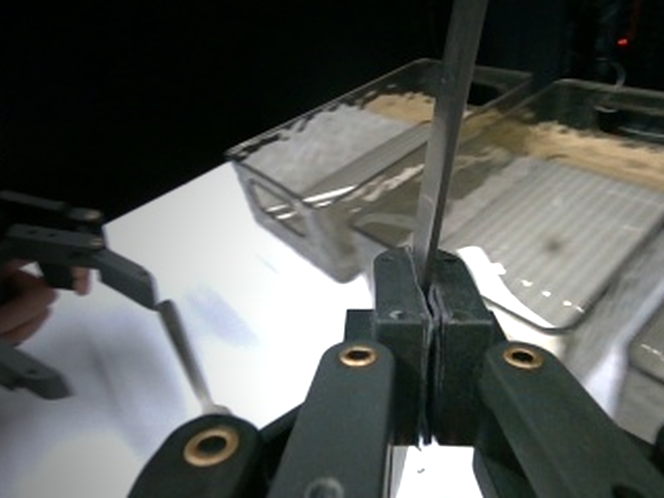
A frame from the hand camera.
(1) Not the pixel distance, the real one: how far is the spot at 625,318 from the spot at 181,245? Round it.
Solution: 15 inches
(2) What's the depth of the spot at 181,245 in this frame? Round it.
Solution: 18 inches
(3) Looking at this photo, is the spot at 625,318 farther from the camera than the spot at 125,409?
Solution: No
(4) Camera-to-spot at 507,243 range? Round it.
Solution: 14 inches
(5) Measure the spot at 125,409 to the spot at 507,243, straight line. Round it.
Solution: 12 inches
